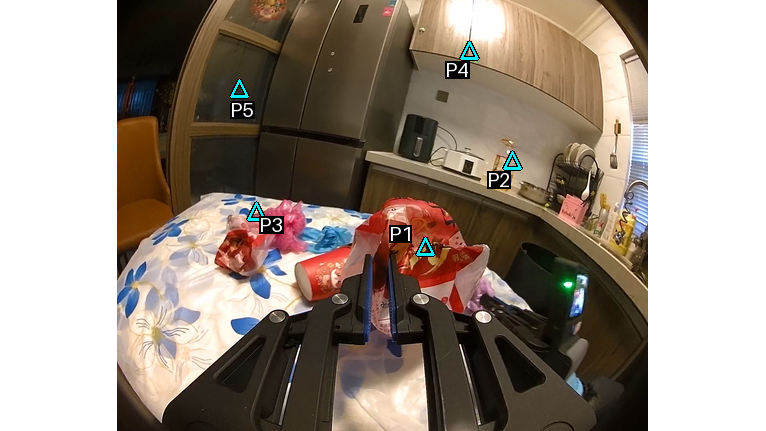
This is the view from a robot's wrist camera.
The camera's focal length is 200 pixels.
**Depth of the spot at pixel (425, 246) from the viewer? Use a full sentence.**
From the viewpoint of this photo, the spot at pixel (425, 246) is 14.3 centimetres away.

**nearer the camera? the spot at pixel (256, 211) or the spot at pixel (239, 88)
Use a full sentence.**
In the comparison between the spot at pixel (256, 211) and the spot at pixel (239, 88), the closer to the camera is the spot at pixel (256, 211).

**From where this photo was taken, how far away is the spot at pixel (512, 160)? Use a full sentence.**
The range from the camera to the spot at pixel (512, 160) is 110.2 centimetres.

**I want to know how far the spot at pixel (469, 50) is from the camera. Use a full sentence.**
From where the picture was taken, the spot at pixel (469, 50) is about 86.6 centimetres away.

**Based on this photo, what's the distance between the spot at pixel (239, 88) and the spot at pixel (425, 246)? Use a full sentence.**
The vector from the spot at pixel (239, 88) to the spot at pixel (425, 246) has a length of 136.1 centimetres.

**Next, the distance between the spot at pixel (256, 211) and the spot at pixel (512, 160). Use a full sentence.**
Measured in 3D, the distance from the spot at pixel (256, 211) to the spot at pixel (512, 160) is 139.9 centimetres.

